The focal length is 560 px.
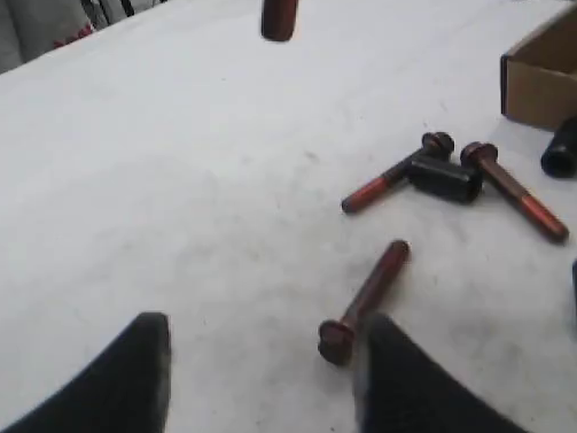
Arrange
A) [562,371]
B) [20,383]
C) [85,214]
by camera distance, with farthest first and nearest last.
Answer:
1. [85,214]
2. [20,383]
3. [562,371]

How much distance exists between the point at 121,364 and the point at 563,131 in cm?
28.3

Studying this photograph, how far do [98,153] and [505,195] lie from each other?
0.959ft

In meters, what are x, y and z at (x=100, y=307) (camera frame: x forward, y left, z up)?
(0.291, 0.098, -0.047)

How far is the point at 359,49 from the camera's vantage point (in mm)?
475

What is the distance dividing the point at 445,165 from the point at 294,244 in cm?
9.0

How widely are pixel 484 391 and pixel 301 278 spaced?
0.321 ft

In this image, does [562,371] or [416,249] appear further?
[416,249]

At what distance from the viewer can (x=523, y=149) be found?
32.4 centimetres

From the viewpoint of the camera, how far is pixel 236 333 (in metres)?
0.26

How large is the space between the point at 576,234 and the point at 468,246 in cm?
4.7

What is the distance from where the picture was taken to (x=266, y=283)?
0.28 metres

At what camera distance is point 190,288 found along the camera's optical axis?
0.944 feet

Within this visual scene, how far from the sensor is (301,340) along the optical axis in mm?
249

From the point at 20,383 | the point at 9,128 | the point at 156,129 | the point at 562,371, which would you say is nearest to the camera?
the point at 562,371

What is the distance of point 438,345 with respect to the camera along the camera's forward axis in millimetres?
234

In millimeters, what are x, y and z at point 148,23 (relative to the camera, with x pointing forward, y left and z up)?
(653, 165, 227)

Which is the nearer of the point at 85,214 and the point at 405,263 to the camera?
the point at 405,263

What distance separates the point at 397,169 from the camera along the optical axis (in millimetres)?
319

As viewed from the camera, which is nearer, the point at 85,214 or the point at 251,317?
the point at 251,317

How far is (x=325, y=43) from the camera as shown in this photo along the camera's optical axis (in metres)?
0.50

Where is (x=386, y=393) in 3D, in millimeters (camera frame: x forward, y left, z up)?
(99, -17, -30)

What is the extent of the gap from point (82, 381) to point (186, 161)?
1.028ft
